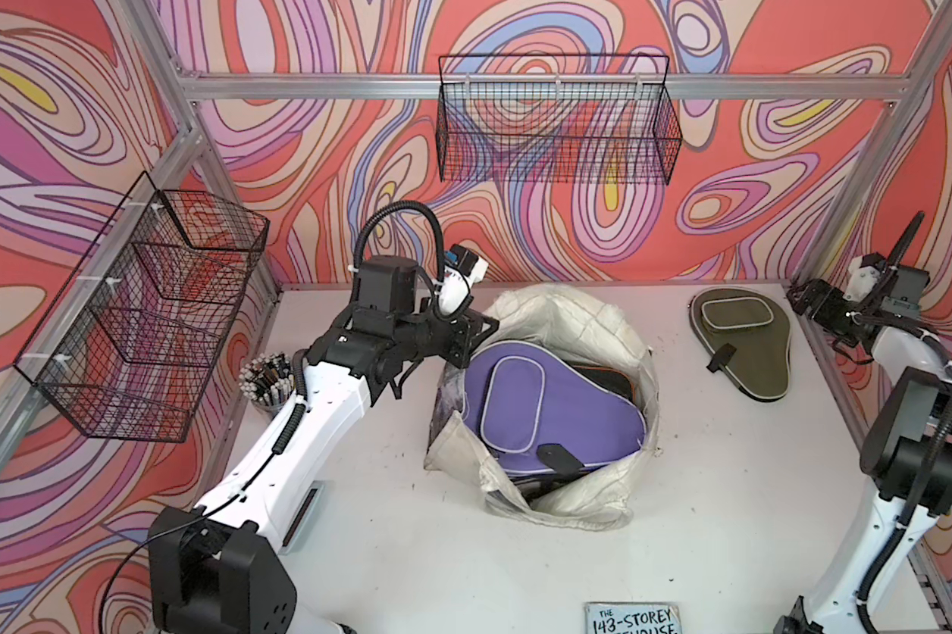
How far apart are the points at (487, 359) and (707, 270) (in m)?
0.656
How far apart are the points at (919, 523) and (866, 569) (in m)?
0.077
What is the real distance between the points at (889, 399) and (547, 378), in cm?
42.5
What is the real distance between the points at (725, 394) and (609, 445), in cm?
36.9
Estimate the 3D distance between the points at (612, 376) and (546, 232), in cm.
42.7
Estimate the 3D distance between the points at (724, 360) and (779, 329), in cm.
15.0
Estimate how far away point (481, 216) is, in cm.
113.8
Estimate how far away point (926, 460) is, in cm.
52.1
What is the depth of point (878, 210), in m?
1.026
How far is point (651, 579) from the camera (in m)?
0.841
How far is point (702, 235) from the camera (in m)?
1.157
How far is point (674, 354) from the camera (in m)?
1.110
